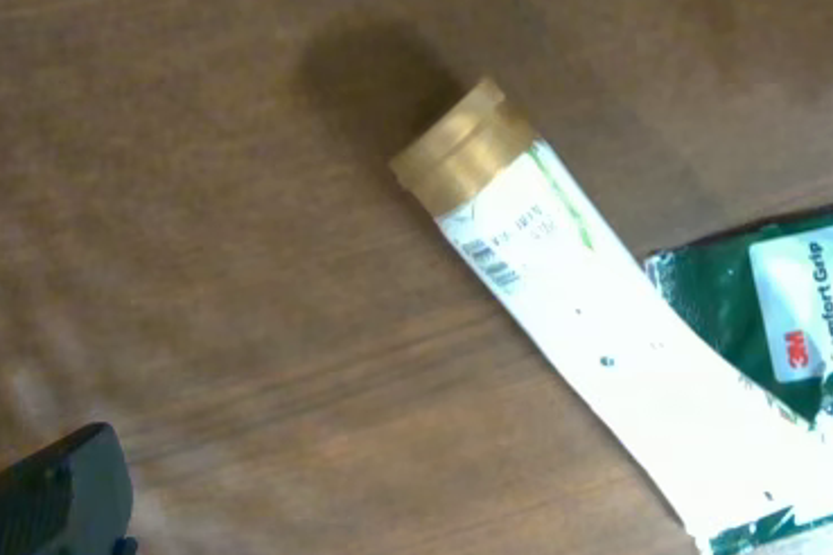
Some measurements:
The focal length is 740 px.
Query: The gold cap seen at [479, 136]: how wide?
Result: Probably around 2.5cm.
